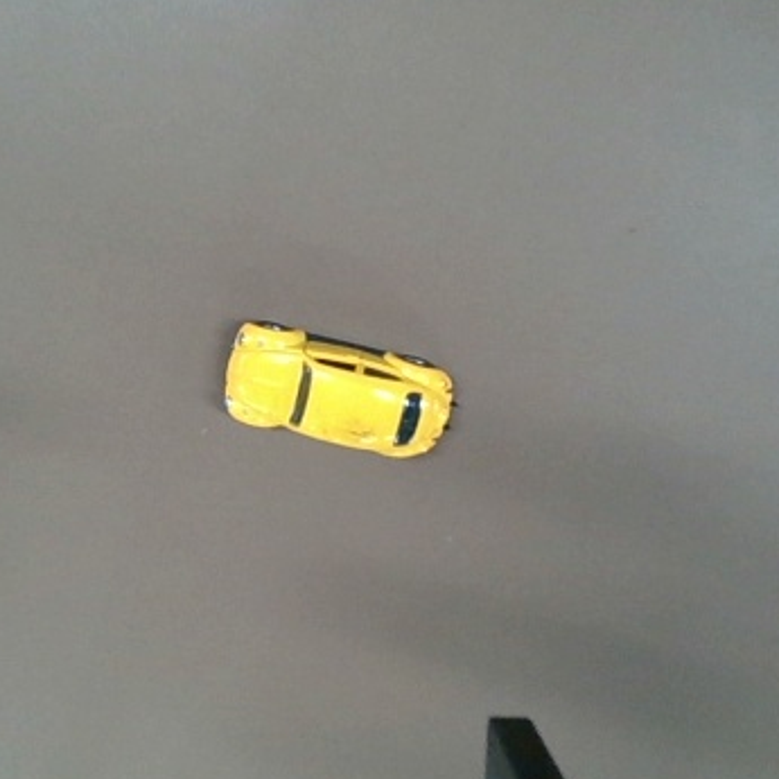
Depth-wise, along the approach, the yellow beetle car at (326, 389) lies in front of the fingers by 0.234 m.
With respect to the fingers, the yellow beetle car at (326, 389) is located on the right.
